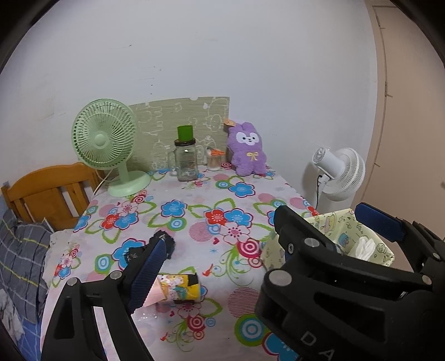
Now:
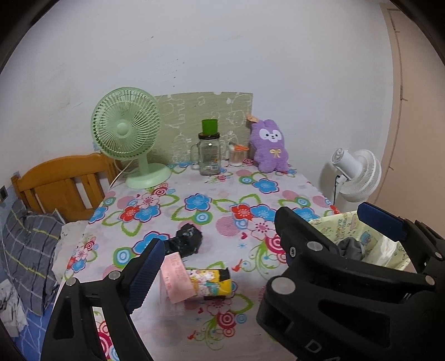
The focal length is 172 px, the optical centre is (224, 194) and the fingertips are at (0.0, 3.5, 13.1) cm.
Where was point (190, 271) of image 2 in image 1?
[161, 276]
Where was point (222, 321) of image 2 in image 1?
[192, 324]
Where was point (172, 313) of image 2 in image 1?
[144, 315]
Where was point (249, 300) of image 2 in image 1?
[218, 304]
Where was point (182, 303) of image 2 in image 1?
[154, 307]
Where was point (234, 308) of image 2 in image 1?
[203, 312]
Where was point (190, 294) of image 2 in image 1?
[160, 298]
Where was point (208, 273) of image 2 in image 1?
[177, 278]
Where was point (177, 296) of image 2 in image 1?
[148, 300]
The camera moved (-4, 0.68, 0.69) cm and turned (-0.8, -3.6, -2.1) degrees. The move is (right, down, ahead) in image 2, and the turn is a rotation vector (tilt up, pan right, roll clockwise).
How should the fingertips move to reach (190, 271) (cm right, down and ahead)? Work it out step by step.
In image 1: (161, 276)
Lens distortion: too large to triangulate
Estimated depth ~ 25.0 cm
Right of the camera ~ -5.4 cm
Down from the camera ~ 12.4 cm
From the fingertips = (right, down, depth) - fingertips = (-5.4, 12.4, 25.0) - (0.0, 3.5, 13.1) = (-5.4, 8.9, 11.9) cm
Between the fingers? no
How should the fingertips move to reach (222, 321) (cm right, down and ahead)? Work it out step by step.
In image 1: (192, 324)
Lens distortion: too large to triangulate
Estimated depth ~ 19.9 cm
Right of the camera ~ -0.3 cm
Down from the camera ~ 18.6 cm
From the fingertips = (right, down, depth) - fingertips = (-0.3, 18.6, 19.9) - (0.0, 3.5, 13.1) = (-0.3, 15.1, 6.8) cm
Between the fingers? no
